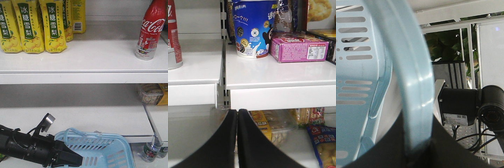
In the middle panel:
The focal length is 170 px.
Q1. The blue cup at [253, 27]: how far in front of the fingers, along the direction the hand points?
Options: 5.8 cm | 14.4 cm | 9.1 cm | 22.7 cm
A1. 22.7 cm

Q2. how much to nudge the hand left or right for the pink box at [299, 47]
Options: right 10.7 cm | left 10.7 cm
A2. right 10.7 cm

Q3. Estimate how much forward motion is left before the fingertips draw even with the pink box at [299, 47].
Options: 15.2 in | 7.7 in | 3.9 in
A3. 7.7 in

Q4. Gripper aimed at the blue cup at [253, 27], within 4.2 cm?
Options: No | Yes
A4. No

